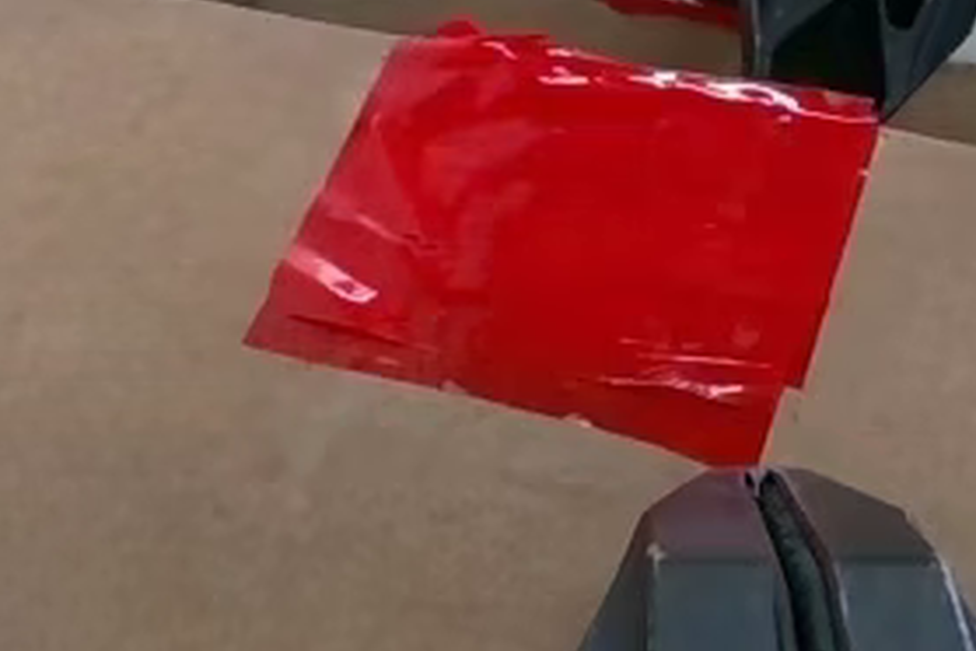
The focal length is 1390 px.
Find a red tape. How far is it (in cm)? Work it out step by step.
Pixel: (557, 232)
Opposite edges: (333, 168), (829, 292)
Size in the image = √((829 - 333)² + (292 - 168)²) = 511 px
Actual size ≈ 4.5 cm
Depth = focal length · actual size / size in the image = 1390 · 4.5 / 511 = 12.2 cm
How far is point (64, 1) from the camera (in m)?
0.135
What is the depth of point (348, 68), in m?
0.131
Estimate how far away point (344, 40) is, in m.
0.133
